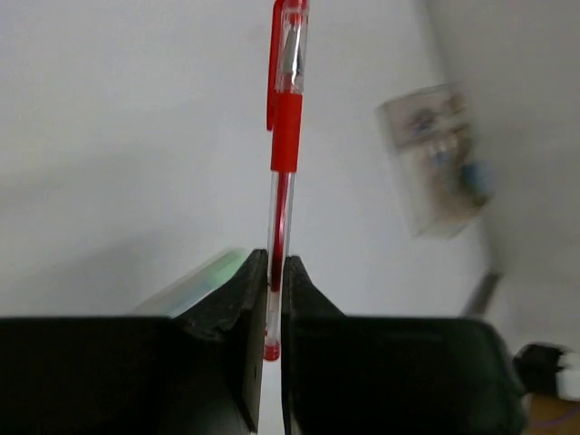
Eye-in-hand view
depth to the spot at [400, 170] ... 62.1 centimetres
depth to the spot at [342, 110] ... 52.4 centimetres
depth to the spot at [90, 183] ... 27.1 centimetres
